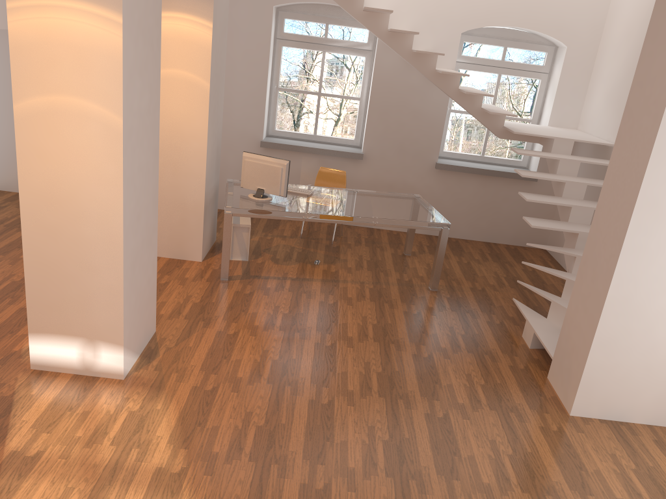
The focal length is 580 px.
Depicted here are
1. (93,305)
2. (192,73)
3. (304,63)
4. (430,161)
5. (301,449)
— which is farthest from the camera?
(304,63)

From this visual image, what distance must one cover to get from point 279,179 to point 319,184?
1.55 metres

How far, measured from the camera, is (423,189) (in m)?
7.66

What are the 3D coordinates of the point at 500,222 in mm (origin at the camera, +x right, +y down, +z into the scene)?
(2261, -364, 7787)

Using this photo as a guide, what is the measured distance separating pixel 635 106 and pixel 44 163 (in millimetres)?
3729

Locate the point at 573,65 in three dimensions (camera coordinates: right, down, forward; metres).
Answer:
(2.95, -2.26, 7.08)

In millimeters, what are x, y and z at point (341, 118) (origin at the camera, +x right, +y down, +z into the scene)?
(144, -2143, 9431)

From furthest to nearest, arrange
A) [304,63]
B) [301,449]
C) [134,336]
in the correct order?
[304,63] > [134,336] > [301,449]

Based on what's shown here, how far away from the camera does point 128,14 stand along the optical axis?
10.5ft

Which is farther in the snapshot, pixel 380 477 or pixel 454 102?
pixel 454 102

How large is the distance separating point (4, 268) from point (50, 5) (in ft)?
9.99

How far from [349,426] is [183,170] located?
3.16m

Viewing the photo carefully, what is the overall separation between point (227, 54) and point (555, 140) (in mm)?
4013

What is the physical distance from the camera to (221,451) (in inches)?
133

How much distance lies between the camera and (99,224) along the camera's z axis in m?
3.54

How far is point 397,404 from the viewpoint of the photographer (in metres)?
4.04

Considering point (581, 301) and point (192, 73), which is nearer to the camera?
point (581, 301)

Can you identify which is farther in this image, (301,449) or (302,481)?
(301,449)

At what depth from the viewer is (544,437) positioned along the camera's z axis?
3879 mm

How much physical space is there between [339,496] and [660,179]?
8.88 ft

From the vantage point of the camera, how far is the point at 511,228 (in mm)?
7809

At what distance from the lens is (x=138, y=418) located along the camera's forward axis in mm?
3564

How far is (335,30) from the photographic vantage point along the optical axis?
353 inches
